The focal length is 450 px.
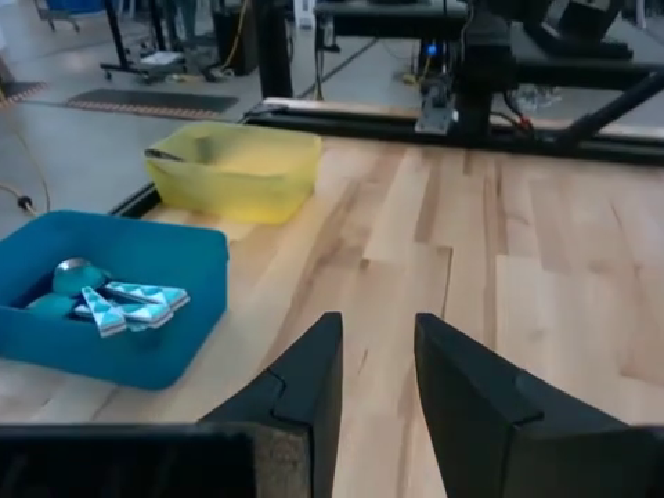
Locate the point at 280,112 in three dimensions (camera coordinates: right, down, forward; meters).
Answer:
(-0.092, -0.242, 0.801)

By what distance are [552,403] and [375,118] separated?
2.420 feet

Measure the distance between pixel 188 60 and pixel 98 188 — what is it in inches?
99.91

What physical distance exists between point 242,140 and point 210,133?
0.049 metres

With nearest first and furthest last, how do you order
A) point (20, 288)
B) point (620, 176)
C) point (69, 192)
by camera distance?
point (20, 288)
point (620, 176)
point (69, 192)

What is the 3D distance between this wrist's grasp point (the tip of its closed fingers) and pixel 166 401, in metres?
0.261

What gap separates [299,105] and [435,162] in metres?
0.311

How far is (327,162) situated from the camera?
658 millimetres

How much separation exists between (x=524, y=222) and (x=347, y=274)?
22.6 centimetres

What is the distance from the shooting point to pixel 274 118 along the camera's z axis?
30.15 inches

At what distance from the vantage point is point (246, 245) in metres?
0.480

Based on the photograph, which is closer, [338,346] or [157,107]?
[338,346]

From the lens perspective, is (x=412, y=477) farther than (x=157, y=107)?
No

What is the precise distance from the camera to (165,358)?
12.17 inches

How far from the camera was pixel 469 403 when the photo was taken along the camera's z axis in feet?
0.236

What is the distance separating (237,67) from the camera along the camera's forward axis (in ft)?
14.252

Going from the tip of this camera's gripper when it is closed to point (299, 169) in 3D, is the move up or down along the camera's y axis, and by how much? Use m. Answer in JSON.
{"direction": "up", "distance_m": 0.110}

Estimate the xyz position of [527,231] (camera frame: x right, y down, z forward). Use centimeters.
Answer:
(21.7, -1.9, 49.4)

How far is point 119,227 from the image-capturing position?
0.400m

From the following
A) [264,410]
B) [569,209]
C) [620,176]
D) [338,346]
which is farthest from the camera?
[620,176]

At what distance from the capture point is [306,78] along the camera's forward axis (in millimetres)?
3805

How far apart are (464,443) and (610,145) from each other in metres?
0.716

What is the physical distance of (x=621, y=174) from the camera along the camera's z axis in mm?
606

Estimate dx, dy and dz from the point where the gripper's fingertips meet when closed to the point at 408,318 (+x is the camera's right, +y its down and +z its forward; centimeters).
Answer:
(5.4, 4.0, 27.5)

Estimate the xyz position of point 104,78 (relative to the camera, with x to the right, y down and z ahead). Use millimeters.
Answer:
(-2208, -1657, 4361)

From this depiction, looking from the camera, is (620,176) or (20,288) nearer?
(20,288)

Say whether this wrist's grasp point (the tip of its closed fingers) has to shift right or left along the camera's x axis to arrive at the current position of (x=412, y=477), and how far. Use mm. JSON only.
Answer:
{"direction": "right", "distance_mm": 37}
